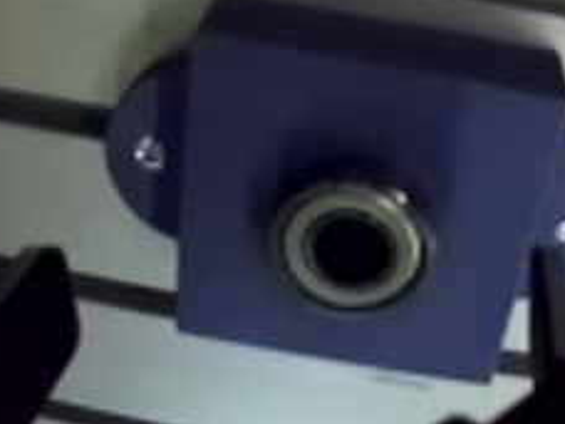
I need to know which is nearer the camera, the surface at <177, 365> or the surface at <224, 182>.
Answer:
surface at <224, 182>
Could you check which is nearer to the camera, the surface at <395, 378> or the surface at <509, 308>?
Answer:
surface at <509, 308>
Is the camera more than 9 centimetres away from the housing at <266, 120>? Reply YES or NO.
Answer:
YES
